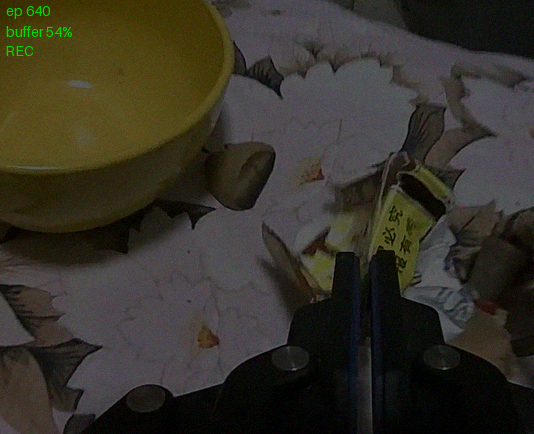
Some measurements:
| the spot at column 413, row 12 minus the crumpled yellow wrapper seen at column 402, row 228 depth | 111.5 cm |
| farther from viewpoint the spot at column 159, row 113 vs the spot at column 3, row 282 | the spot at column 159, row 113 |
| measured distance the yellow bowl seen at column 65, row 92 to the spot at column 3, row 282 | 10.7 cm |
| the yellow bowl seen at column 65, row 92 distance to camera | 21.8 cm |
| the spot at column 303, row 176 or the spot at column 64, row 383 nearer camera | the spot at column 64, row 383 |
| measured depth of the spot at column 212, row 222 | 19.0 cm |
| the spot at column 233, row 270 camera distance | 17.8 cm |
